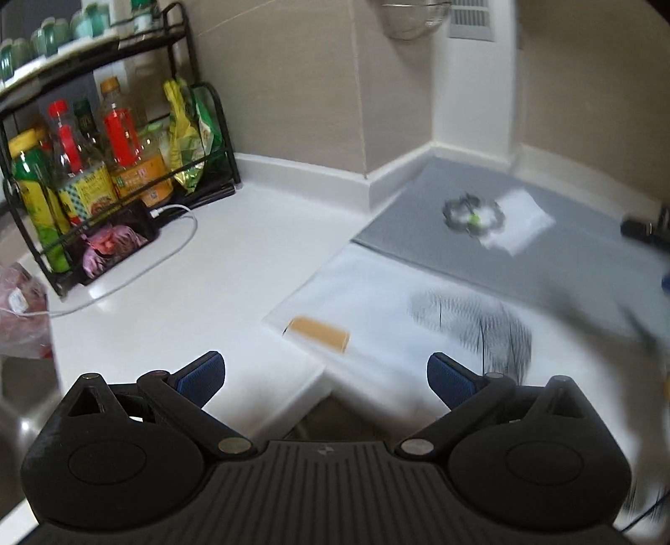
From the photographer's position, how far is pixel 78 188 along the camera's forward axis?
35.7cm

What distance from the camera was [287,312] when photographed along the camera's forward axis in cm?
30.0

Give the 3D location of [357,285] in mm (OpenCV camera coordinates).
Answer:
(29, 6, 311)

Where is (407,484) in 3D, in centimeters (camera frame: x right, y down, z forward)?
(1.5, 3.8, 4.8)

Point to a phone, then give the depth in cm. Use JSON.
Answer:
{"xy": [117, 239], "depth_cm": 42.5}

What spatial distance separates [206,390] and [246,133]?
1.715ft

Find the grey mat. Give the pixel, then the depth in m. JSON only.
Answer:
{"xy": [544, 260], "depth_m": 0.321}

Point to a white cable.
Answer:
[196,225]

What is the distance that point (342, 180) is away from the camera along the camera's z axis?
1.413 feet

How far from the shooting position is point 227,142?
1.703 ft

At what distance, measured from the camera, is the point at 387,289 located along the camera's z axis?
0.305 metres

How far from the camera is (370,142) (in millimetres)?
393

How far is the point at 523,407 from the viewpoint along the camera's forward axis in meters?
0.077

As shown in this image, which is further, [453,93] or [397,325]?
[453,93]

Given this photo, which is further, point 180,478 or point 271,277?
point 271,277

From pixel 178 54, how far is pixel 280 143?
13.42 inches

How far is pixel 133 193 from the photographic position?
42.6cm

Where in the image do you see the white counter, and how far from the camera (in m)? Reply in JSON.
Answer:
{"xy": [201, 294], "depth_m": 0.353}

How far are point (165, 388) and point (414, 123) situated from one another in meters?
0.512

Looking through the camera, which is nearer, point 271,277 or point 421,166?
point 271,277

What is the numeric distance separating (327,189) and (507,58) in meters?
0.379
